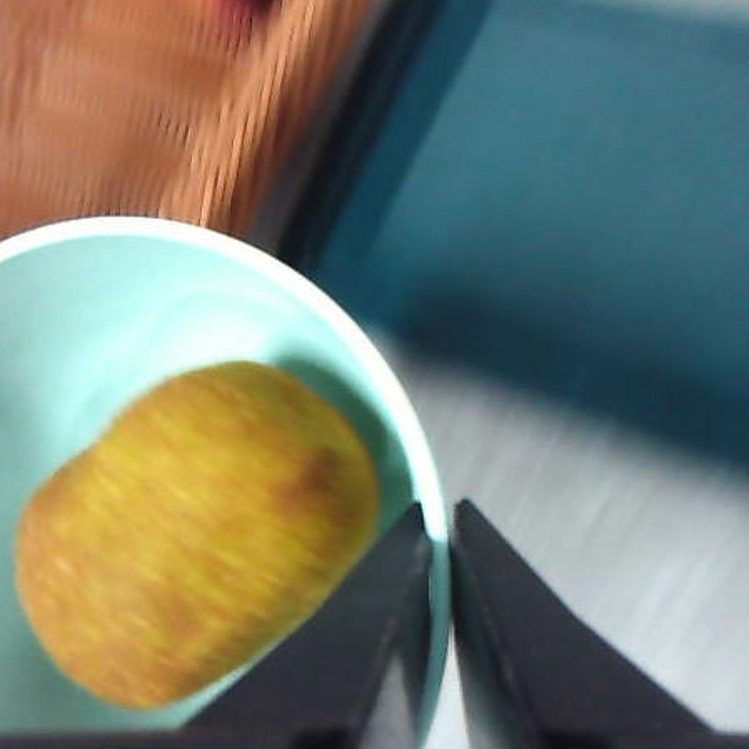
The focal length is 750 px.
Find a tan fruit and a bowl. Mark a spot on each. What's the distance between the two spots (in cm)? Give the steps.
Tan fruit: pixel (209, 522), depth ≈ 12.6 cm
Bowl: pixel (22, 349), depth ≈ 14.9 cm
Difference in the image plane ≈ 5.2 cm
Depth difference = 14.9 − 12.6 = 2.3 cm
Distance = √(difference in the image plane² + depth difference²) = √(5.2² + 2.3²) = 5.7 cm
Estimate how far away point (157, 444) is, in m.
0.13
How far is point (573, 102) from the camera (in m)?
0.27
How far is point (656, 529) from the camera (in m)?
0.23
